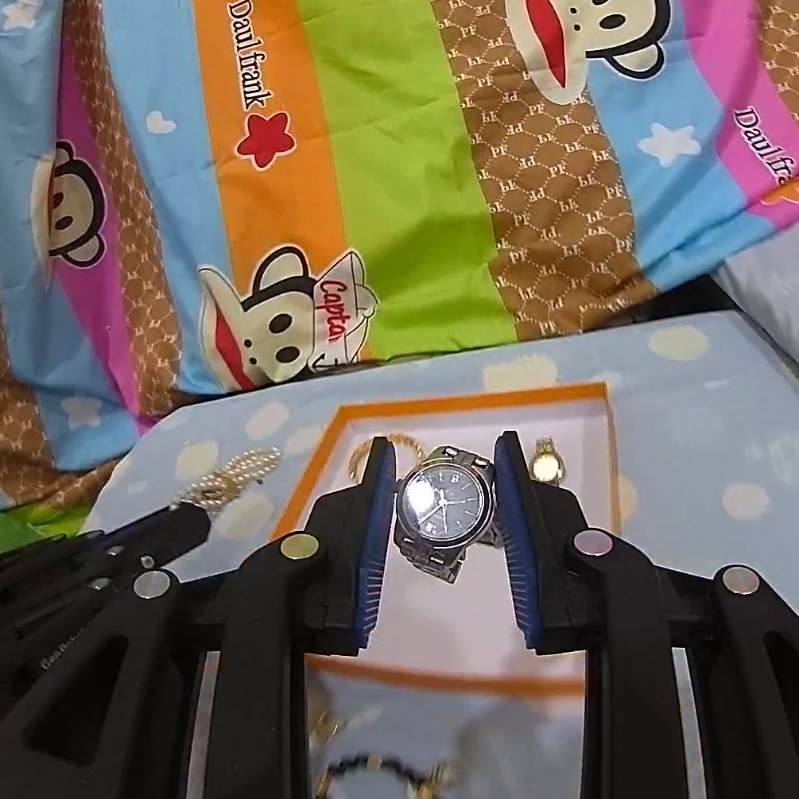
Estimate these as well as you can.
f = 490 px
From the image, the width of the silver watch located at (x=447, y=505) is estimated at 2.4 centimeters.
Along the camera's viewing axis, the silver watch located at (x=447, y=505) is 11.4 centimeters out.
